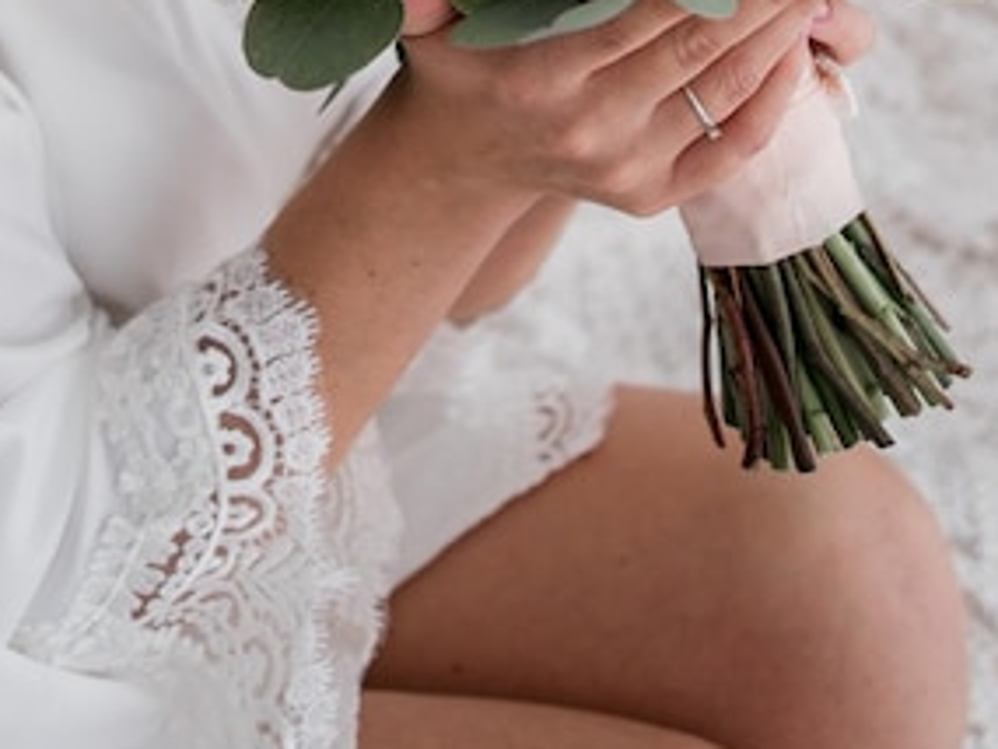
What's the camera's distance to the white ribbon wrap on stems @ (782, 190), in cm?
It's roughly 126.5 centimetres from the lens.
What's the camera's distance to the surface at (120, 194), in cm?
It's roughly 136.1 centimetres from the lens.
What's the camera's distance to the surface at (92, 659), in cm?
It's roughly 127.7 centimetres from the lens.
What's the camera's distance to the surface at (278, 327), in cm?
It's roughly 127.4 centimetres from the lens.
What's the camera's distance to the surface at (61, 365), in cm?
It's roughly 129.5 centimetres from the lens.
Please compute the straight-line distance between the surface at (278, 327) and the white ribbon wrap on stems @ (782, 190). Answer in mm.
Estimated: 183 millimetres.
